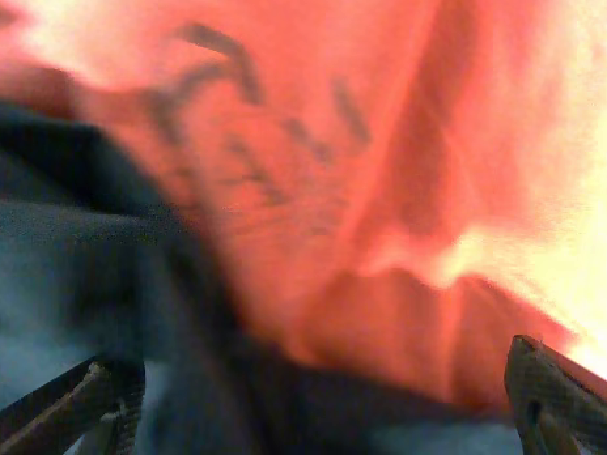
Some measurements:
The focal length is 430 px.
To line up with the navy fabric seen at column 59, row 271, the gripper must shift left.
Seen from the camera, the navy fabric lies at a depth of 0.122 m.
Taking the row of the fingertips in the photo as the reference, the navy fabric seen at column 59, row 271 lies above it.
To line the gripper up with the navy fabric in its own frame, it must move 0.006 m up.
